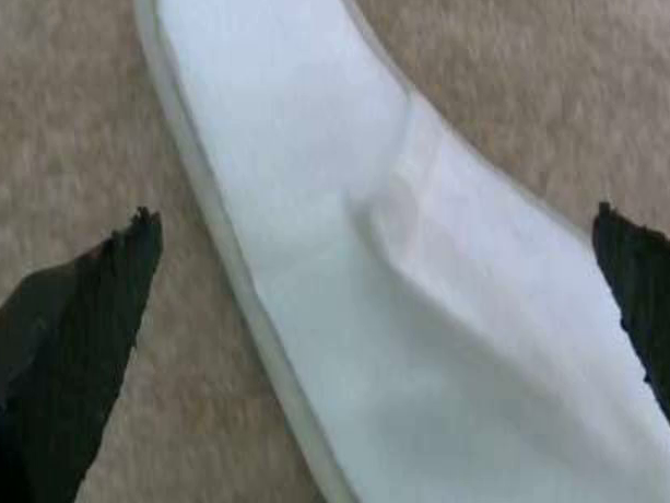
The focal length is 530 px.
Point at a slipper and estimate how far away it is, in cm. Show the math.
Position in the image: (380, 299)
Edge pixels: (275, 388), (554, 213)
Size in pixels = √((554 - 275)² + (388 - 213)²) = 329 px
Physical size ≈ 10.4 cm
Distance from the camera = focal length × physical size / size in pixels = 530 × 10.4 / 329 = 16.8 cm
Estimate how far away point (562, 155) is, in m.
0.211
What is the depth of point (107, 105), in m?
0.209
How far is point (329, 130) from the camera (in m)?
0.179
